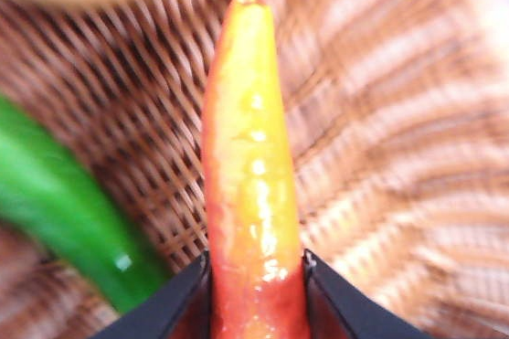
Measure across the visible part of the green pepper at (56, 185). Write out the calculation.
Physical size ≈ 2.6 cm
Edges: (21, 229), (76, 161)
Size in pixels = sqrt((76 - 21)^2 + (229 - 161)^2) = 87 px
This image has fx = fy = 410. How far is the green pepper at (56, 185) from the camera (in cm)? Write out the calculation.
Depth = focal length * physical size / size in pixels = 410 * 2.6 / 87 = 12.3 cm
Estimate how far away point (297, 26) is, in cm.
15.2
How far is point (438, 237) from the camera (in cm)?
16.6
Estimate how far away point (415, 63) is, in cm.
13.1
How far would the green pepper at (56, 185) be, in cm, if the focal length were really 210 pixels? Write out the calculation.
Depth = focal length * physical size / size in pixels = 210 * 2.6 / 87 = 6.3 cm
